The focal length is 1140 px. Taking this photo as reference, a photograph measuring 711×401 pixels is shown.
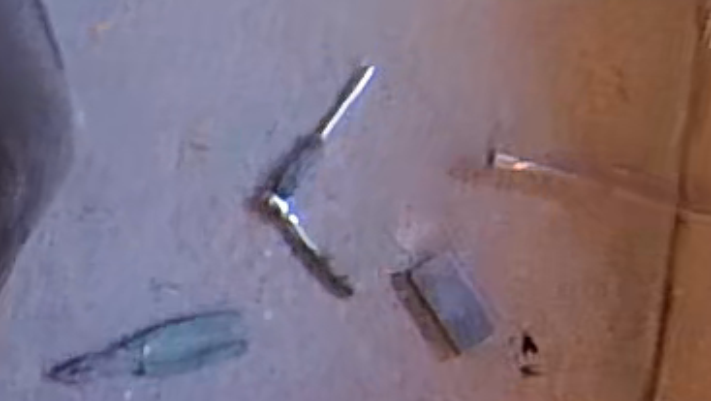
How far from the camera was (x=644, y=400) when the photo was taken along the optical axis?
1319 mm

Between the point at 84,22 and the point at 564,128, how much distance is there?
1.951 ft

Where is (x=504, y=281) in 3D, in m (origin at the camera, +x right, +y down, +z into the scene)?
(0.169, 0.092, 1.312)

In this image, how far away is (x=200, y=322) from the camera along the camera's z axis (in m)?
1.252

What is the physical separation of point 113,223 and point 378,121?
1.070 ft

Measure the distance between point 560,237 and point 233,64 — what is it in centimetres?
42.5

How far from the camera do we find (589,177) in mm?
1342

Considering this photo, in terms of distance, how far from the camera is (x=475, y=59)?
1351 mm

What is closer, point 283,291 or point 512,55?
point 283,291

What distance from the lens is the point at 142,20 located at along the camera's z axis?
1299mm

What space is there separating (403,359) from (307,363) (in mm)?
110

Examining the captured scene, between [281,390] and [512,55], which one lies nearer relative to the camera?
[281,390]

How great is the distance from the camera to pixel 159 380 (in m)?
1.239

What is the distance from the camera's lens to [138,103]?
1.265 meters

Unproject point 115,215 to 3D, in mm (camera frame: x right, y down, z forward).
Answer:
(-266, 17, 1244)

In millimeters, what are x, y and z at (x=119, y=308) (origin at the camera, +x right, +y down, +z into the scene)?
(-259, 119, 1236)

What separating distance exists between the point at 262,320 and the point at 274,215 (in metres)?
0.118

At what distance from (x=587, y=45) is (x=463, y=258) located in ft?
1.027

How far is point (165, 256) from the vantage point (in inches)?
49.03

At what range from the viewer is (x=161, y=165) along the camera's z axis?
1255 mm
